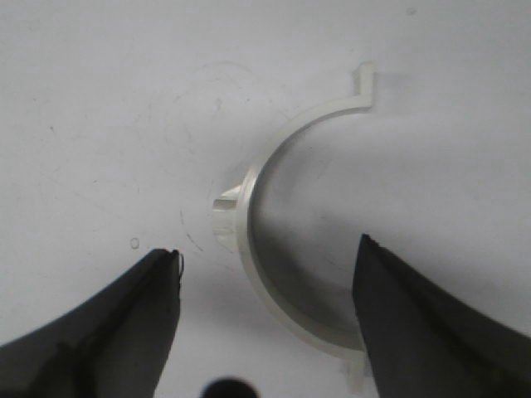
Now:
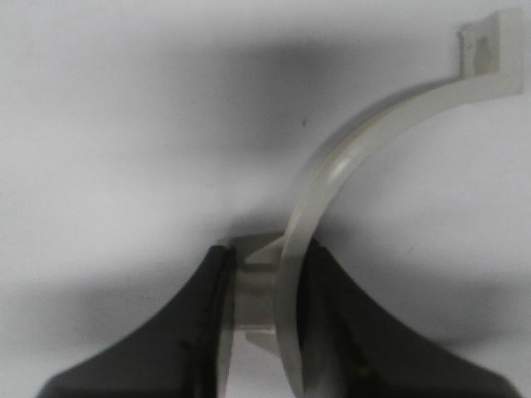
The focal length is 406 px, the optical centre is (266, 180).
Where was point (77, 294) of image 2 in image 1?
out of view
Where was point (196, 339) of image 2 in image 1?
on the gripper
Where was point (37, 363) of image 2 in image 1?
out of view
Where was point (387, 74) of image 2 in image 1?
out of view
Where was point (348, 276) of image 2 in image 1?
on the gripper
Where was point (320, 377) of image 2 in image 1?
on the gripper
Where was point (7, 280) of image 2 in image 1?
out of view
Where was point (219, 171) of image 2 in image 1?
out of view
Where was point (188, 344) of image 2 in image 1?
on the gripper
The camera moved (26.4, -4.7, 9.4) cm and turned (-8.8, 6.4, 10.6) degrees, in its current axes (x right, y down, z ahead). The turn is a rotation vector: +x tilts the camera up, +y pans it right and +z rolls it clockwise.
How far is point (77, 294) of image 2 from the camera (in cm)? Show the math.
Same point in image 1: out of view, so can't triangulate
Depth by eye: about 12.6 cm
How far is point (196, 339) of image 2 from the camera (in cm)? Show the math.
Same point in image 1: it moves with the camera, so can't triangulate
Depth by eye: about 7.2 cm
